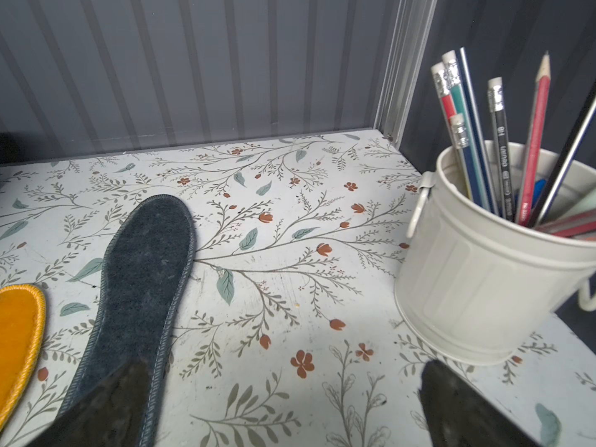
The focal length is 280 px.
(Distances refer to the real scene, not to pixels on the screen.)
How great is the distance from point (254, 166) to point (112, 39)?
22.8 cm

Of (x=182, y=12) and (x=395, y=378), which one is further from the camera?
(x=182, y=12)

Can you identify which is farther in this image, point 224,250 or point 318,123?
point 318,123

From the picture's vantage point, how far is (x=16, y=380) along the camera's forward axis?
0.18m

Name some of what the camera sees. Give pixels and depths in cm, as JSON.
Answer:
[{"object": "grey-blue insole", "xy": [145, 282], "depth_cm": 23.7}, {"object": "white pencil bucket", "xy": [496, 264], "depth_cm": 15.7}]

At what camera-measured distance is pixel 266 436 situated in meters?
0.17

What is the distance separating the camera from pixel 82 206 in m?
0.31

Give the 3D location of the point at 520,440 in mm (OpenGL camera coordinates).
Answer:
(48, -44, -64)

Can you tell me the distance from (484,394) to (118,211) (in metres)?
0.36

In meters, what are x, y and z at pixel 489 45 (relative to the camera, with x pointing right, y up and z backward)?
(0.205, 0.178, -0.306)

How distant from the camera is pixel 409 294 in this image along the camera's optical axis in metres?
0.22

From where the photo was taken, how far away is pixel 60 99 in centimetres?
36.3

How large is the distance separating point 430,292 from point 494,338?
0.04 metres

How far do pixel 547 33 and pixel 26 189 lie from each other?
56.5cm

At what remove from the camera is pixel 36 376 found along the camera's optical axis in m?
0.19

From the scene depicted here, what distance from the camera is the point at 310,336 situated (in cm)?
21.7

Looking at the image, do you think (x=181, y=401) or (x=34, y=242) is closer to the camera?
(x=181, y=401)

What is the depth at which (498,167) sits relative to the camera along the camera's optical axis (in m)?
0.18
